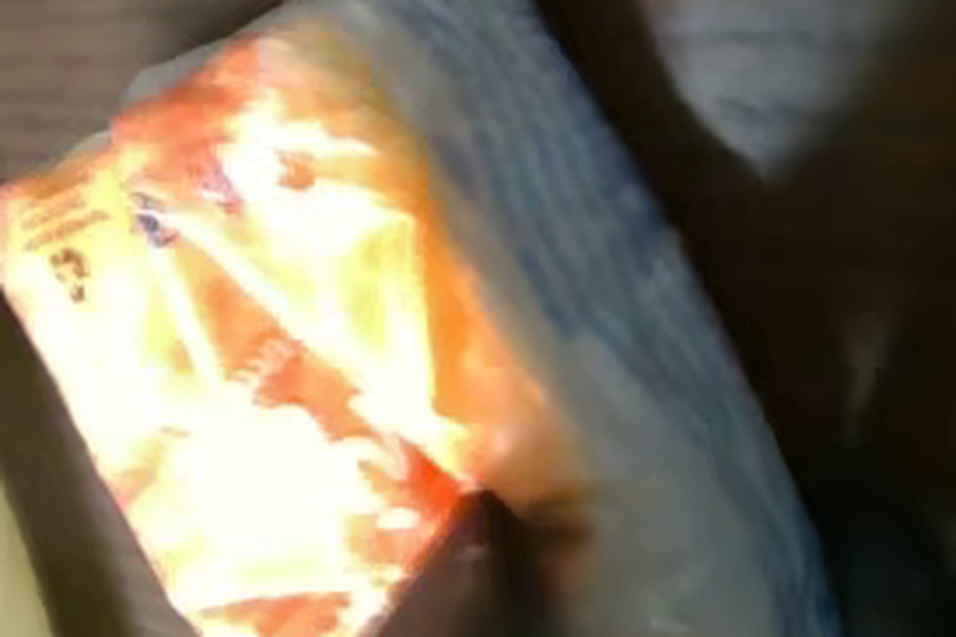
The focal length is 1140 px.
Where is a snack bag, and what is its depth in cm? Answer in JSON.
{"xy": [351, 285], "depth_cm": 8.0}
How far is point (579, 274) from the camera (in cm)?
8.4
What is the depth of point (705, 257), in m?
0.10
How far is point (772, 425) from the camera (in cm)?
9.8
